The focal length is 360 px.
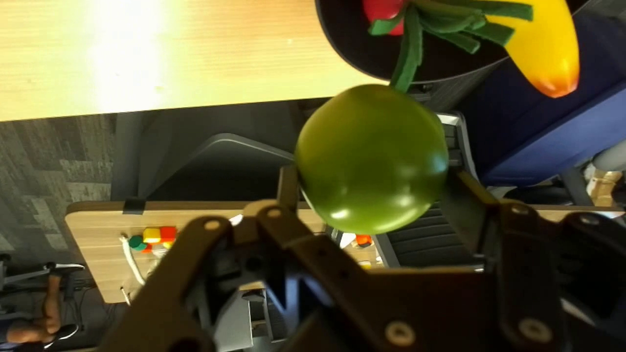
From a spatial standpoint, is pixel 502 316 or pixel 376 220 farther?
pixel 376 220

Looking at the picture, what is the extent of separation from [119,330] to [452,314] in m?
0.073

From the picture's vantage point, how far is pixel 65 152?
4.770 ft

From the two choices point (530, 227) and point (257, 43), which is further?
point (257, 43)

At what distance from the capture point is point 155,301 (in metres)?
0.083

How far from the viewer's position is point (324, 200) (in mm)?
146

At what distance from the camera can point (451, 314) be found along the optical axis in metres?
0.082

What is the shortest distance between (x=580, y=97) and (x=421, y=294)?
1.294 m

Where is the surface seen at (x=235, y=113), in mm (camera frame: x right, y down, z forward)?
(-233, -191, 1069)

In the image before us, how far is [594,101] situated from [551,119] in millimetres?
117

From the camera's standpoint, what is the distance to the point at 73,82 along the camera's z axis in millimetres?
340

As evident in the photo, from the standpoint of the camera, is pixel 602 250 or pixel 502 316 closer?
pixel 502 316

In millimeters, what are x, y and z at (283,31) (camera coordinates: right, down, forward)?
(-28, -134, 329)

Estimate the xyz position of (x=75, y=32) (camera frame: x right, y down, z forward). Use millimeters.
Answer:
(-196, -120, 296)

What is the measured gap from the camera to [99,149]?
1.454 m

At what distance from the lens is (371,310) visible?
0.245 ft

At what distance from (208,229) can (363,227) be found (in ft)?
0.212

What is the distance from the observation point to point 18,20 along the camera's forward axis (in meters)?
0.280

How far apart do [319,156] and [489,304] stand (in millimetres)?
81

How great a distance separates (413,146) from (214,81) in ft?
0.931

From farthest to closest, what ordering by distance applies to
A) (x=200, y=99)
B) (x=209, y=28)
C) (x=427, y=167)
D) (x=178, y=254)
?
(x=200, y=99), (x=209, y=28), (x=427, y=167), (x=178, y=254)

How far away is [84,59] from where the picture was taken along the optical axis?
319 mm

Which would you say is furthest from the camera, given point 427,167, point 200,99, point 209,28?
point 200,99
